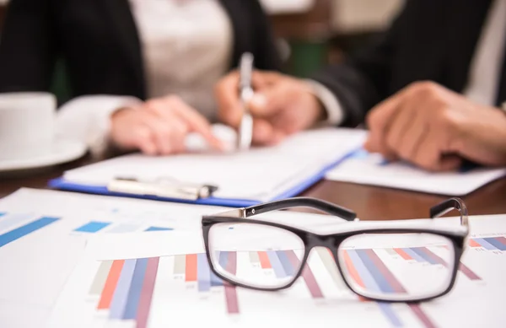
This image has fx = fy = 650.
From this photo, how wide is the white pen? About 1.0 centimetres
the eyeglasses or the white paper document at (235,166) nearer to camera The eyeglasses
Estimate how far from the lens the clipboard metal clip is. About 50.9 centimetres
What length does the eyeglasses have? About 15.5 centimetres
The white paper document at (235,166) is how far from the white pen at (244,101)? About 16.2 centimetres
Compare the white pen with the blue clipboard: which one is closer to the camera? The blue clipboard
